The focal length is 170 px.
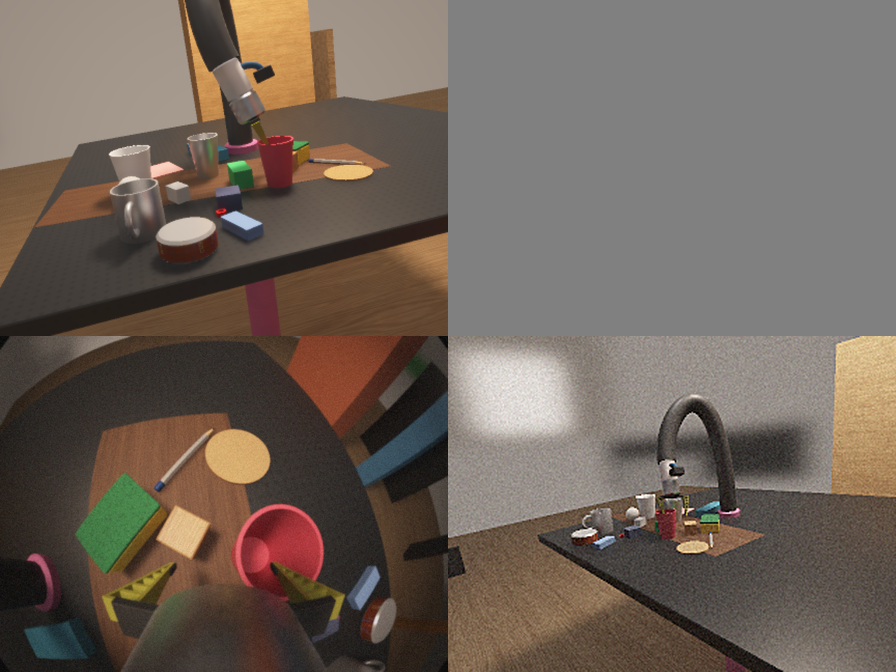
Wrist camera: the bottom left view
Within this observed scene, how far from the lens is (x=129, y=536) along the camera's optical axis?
14.4 cm

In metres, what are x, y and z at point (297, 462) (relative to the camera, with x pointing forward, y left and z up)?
(0.242, -0.116, 0.065)

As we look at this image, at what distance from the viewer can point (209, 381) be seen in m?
0.285

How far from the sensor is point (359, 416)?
75.4 centimetres

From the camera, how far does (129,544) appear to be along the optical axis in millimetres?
144

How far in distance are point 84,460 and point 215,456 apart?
0.712 ft

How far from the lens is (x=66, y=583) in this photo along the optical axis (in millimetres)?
145

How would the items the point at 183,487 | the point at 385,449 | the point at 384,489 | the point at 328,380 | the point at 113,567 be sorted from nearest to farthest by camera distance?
the point at 113,567, the point at 183,487, the point at 328,380, the point at 385,449, the point at 384,489

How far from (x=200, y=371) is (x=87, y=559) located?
41.7 centimetres

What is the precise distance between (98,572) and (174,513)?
137 millimetres

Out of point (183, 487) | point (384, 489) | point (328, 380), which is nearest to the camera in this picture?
point (183, 487)

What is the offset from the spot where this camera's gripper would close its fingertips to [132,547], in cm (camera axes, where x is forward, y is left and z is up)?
(2.7, 9.5, 0.5)

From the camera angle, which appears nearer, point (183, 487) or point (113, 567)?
point (113, 567)

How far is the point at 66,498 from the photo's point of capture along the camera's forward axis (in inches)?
7.16

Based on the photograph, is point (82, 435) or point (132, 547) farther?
point (82, 435)

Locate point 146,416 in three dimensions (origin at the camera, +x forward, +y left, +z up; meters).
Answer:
(0.240, 0.132, 0.150)

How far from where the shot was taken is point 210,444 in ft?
0.747

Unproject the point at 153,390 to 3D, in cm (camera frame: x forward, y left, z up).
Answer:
(26.4, 14.2, 22.5)

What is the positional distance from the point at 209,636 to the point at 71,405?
0.507m

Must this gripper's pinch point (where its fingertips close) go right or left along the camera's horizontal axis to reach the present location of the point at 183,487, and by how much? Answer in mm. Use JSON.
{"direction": "left", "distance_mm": 50}

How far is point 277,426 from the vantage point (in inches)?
10.32

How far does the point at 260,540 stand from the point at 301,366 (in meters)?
1.318

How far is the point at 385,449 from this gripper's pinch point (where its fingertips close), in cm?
137.0

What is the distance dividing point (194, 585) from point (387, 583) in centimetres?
36.4

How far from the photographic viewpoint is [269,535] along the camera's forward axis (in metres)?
0.173
